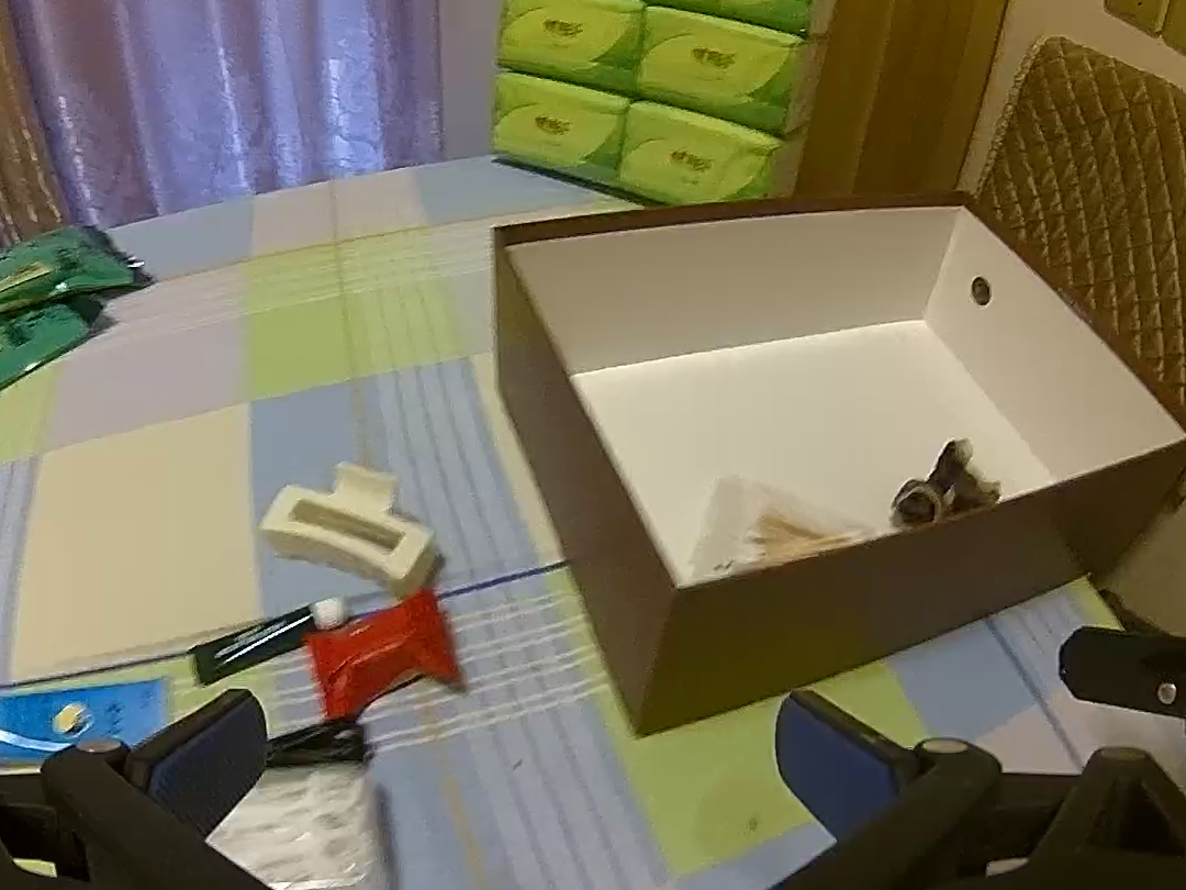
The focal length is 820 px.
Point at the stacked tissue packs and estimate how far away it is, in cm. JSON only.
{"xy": [659, 88], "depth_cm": 59.3}
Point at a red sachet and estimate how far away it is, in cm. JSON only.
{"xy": [384, 654], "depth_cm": 36.1}
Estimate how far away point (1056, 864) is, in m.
0.06
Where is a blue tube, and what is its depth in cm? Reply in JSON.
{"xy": [55, 720], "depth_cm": 34.3}
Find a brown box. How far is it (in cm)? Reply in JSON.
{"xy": [846, 615], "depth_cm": 32.6}
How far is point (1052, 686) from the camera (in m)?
0.37
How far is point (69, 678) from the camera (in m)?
0.37
